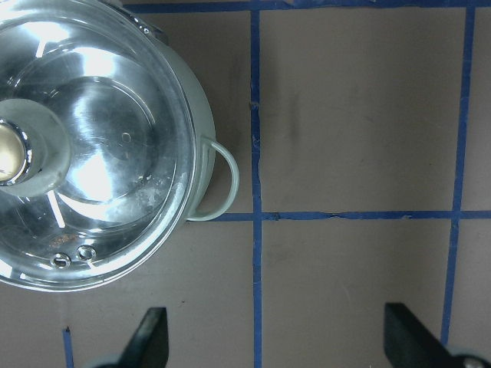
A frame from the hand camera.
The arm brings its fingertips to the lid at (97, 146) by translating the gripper sixteen centimetres to the left, eight centimetres up and twenty centimetres forward.
